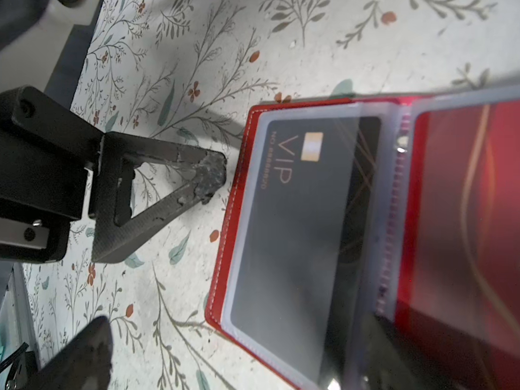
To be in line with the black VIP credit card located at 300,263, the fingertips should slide 2 centimetres right.
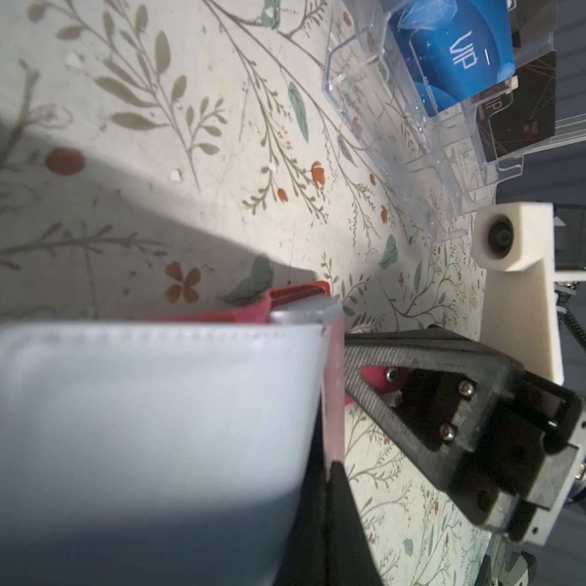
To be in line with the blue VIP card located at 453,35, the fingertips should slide 7 centimetres right.
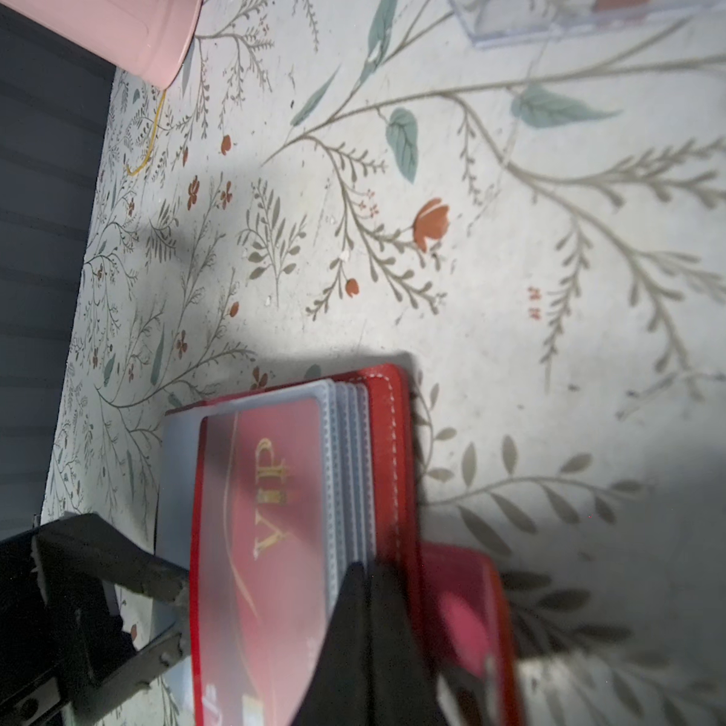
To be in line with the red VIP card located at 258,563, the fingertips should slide 3 centimetres left.
